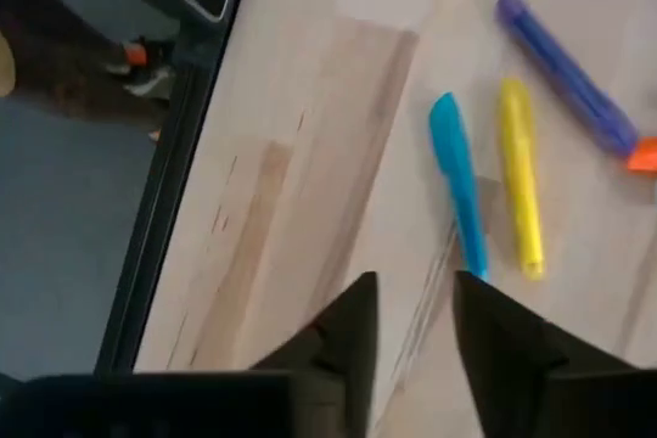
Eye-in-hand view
If the image is rotated 180 degrees, which side of the blue marker at (455, 184) does the purple marker at (565, 74) end up on: left or right? Answer: left
Sweeping across the picture rightward, which of the purple marker at (565, 74) or the blue marker at (455, 184) gets touched first? Answer: the blue marker
Which has less clearance from the photo's bottom edge, the yellow marker at (520, 174) or the purple marker at (565, 74)? Answer: the yellow marker
